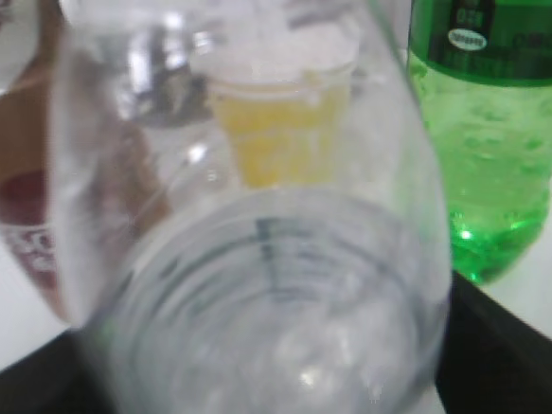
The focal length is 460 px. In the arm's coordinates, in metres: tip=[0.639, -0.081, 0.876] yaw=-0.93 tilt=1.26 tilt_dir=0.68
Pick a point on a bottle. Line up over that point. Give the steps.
Bottle: pixel (503, 70)
Going straight down, the gripper lands at: (308, 374)
Offset right in the picture: about 0.059 m
Offset up in the picture: about 0.042 m
Picture right, in the arm's axes = (cos(yaw), sin(yaw)) = (cos(-0.93), sin(-0.93)) = (0.598, -0.802)
Picture up, in the arm's axes = (-sin(yaw), cos(yaw)) = (0.802, 0.598)
Move = offset right * picture right + offset up * picture up = 0.059 * (0.598, -0.802) + 0.042 * (0.802, 0.598) = (0.069, -0.022) m
New position = tip + move = (0.639, -0.081) + (0.069, -0.022) = (0.708, -0.103) m
Distance to move = sqrt(0.069^2 + (-0.022)^2) = 0.072 m
Lined up already (within 0.02 m)? 0.072 >= 0.02, so no
